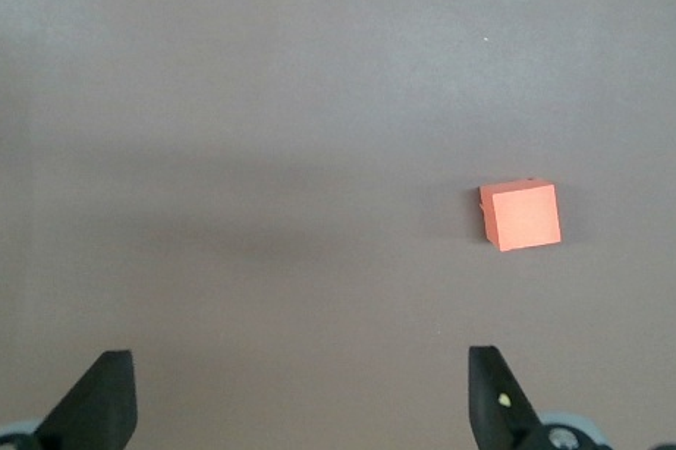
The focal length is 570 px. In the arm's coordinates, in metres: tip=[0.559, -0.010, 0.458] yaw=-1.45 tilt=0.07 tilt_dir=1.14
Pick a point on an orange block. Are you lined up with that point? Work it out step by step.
Orange block: at (521, 211)
Going straight down, the gripper lands at: (353, 170)
Gap right in the picture ≈ 0.167 m
Gap up in the picture ≈ -0.035 m
Picture right, in the arm's axes = (cos(yaw), sin(yaw)) = (cos(-1.45), sin(-1.45)) = (0.121, -0.993)
Picture up, in the arm's axes = (-sin(yaw), cos(yaw)) = (0.993, 0.121)
Move = gap right · picture right + gap up · picture up = 0.167 · (0.121, -0.993) + (-0.035) · (0.993, 0.121) = (-0.015, -0.170) m
Target = tip + move = (0.559, -0.010) + (-0.015, -0.170) = (0.544, -0.180) m
Distance to move = √((-0.015)² + (-0.170)²) = 0.171 m
Lined up (within 0.02 m)? 0.171 ≥ 0.02, so no
